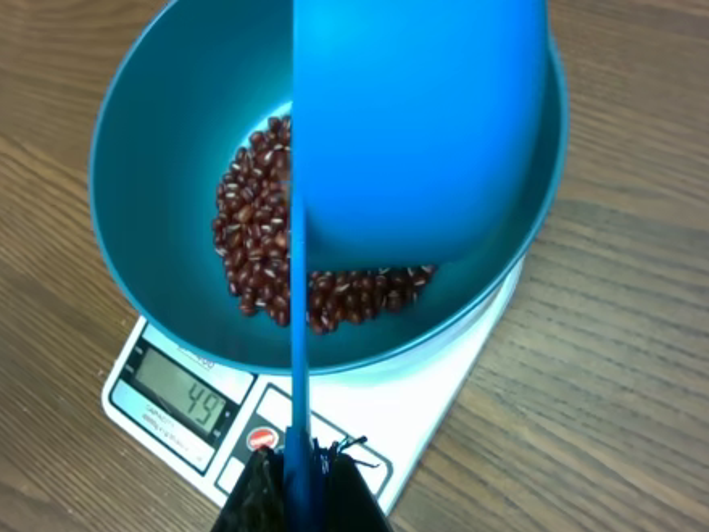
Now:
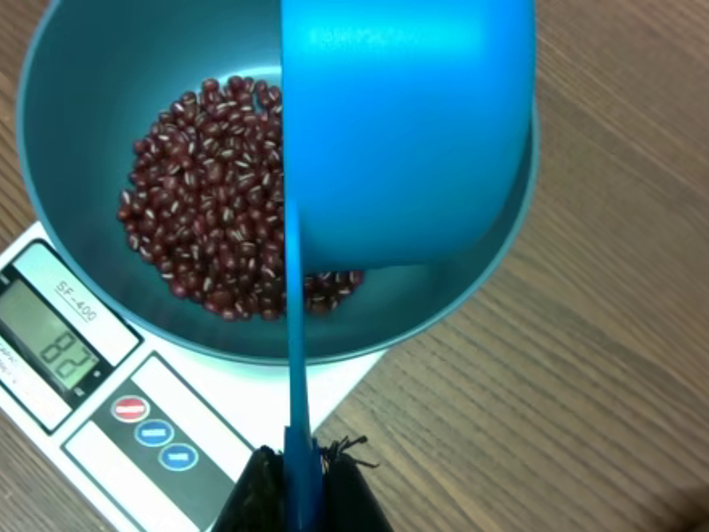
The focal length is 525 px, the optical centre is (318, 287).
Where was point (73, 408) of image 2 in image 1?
[215, 449]
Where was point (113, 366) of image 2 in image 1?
[239, 404]
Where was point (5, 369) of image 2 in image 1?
[157, 426]
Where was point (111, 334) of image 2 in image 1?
[230, 376]
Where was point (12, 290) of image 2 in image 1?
[146, 358]
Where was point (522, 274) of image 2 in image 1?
[632, 209]
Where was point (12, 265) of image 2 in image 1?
[141, 337]
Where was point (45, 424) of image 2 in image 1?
[198, 467]
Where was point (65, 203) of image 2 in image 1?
[149, 275]
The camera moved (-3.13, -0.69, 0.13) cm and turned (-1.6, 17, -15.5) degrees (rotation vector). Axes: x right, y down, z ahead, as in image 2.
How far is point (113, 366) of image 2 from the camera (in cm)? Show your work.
Match in image 1: (239, 404)
Lens distortion: small
Corrected for the turn = (239, 404) rotated by (1.6, -17, 15.5) degrees = (39, 350)
Disparity in x = 39 - 113 = -74 px
Pixels from centre = 39 - 318 = -279 px
Depth = (focal length × move right - pixels from centre × move ahead) / disparity = (525 × (-3.13) - (-279) × 0.13) / (-74) = (-1643.25 - (-36.27)) / (-74) = -1606.98 / (-74) = 21.7 cm
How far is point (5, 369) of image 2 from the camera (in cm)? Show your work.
Match in image 1: (157, 426)
Lens distortion: small
Corrected for the turn = (157, 426) rotated by (1.6, -17, 15.5) degrees = (-70, 353)
Disparity in x = -70 - 5 = -75 px
Pixels from centre = -70 - 318 = -388 px
Depth = (focal length × move right - pixels from centre × move ahead) / disparity = (525 × (-3.13) - (-388) × 0.13) / (-75) = (-1643.25 - (-50.44)) / (-75) = -1592.81 / (-75) = 21.2 cm
